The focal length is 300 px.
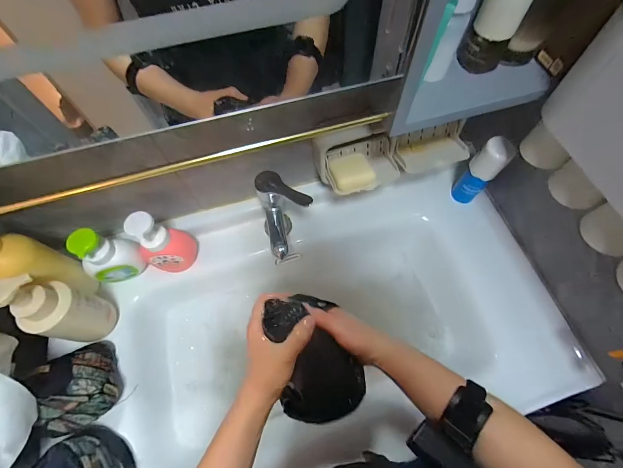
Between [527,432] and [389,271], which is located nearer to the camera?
[527,432]

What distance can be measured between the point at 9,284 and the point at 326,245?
0.514m

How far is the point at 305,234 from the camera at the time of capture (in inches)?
26.34

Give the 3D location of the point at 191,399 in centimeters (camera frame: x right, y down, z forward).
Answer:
(-22.6, 31.3, 57.5)

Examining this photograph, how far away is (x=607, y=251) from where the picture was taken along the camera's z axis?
38.5cm

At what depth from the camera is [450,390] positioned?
338 millimetres

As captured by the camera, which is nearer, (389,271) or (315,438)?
(315,438)

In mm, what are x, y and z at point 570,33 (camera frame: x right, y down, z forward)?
(316, -244, 371)

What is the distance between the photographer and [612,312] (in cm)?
46.9

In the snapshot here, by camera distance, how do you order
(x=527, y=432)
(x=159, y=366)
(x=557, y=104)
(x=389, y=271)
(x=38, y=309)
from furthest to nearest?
(x=389, y=271)
(x=159, y=366)
(x=38, y=309)
(x=557, y=104)
(x=527, y=432)

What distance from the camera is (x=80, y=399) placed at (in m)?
0.441

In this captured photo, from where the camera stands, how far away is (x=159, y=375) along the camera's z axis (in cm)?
56.9

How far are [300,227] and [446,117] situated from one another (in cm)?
36.2

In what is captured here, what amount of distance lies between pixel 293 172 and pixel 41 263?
0.443 meters

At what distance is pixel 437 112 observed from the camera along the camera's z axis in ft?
1.295

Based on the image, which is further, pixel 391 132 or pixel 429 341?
pixel 429 341

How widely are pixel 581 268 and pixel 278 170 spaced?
55.3 centimetres

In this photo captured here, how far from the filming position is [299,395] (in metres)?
0.392

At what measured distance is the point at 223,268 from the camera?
0.644 meters

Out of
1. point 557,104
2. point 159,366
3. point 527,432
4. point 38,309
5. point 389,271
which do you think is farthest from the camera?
point 389,271

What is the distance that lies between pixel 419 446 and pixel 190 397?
43.8 cm

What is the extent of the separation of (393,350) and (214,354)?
1.300ft

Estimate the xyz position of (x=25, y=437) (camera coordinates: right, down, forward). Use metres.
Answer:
(-0.355, 0.252, 0.378)
